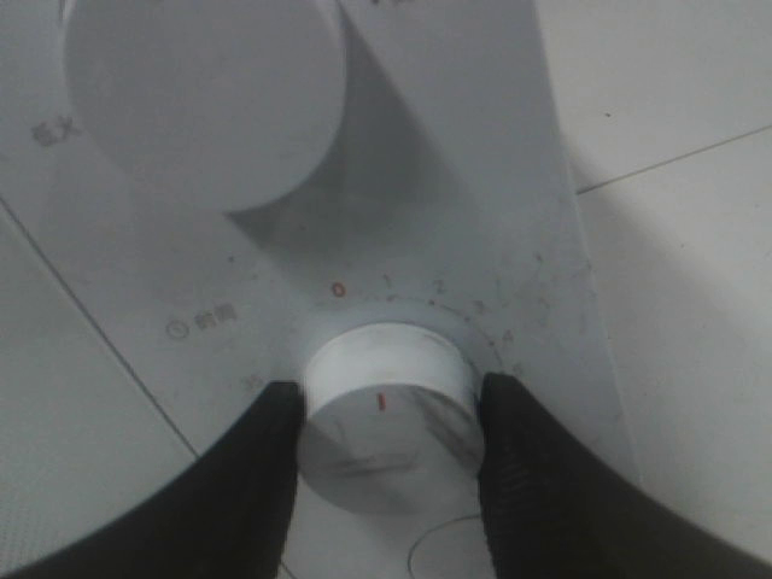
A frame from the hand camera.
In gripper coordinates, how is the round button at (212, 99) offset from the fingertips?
Left 2.4cm, then up 6.4cm, then back 1.8cm.
